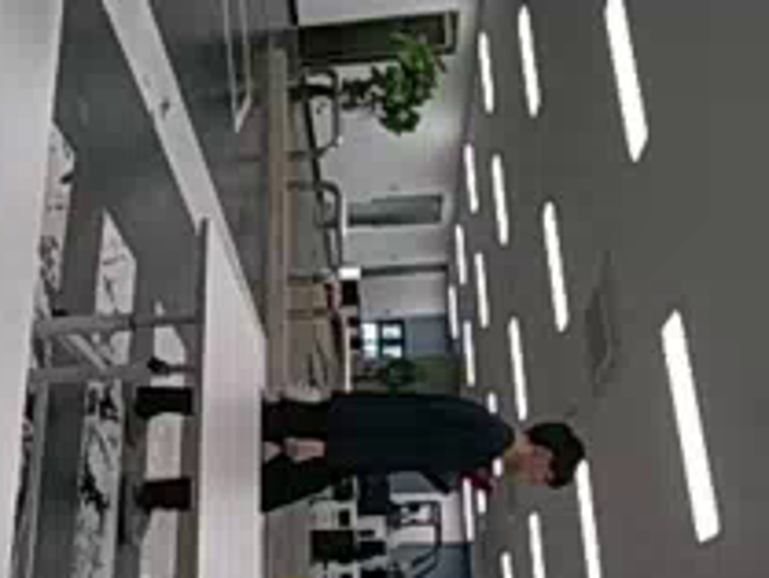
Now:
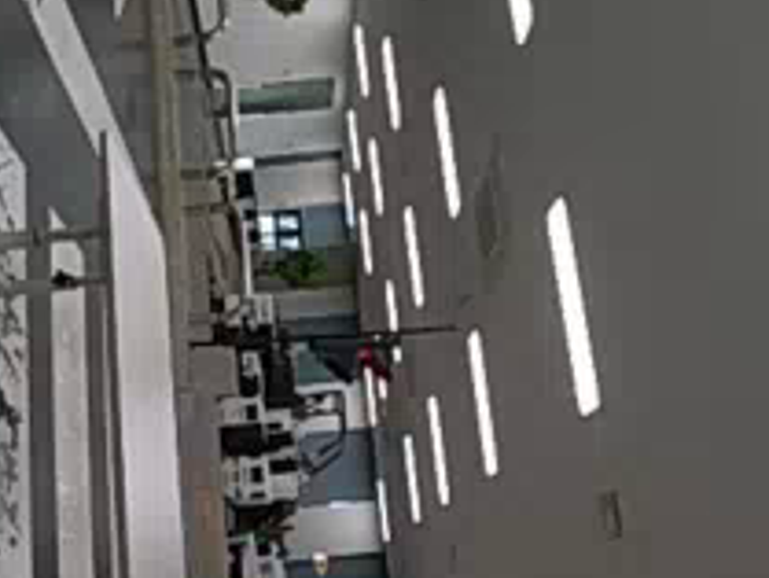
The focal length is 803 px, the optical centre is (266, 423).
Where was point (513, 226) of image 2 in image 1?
[624, 343]
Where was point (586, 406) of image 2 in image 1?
[704, 531]
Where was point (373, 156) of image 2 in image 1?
[479, 269]
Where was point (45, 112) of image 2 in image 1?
[160, 213]
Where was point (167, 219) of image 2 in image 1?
[270, 319]
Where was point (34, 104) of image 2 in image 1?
[151, 207]
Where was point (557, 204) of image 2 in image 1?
[672, 319]
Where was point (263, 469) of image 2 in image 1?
[352, 577]
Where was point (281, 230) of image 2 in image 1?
[384, 338]
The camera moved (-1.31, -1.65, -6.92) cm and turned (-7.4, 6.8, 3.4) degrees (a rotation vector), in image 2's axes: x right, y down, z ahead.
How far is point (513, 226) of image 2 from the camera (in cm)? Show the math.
Same point in image 1: (624, 343)
Lens distortion: small
Corrected for the turn = (624, 343) rotated by (7.4, -6.8, -3.4) degrees = (513, 224)
Parallax in y = 224 - 226 = -2 px, too small to triangulate
Estimated depth: about 568.9 cm
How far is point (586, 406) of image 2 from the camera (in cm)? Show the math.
Same point in image 1: (704, 531)
Lens distortion: small
Corrected for the turn = (704, 531) rotated by (7.4, -6.8, -3.4) degrees = (587, 402)
Parallax in y = 402 - 406 = -4 px, too small to triangulate
Estimated depth: about 448.3 cm
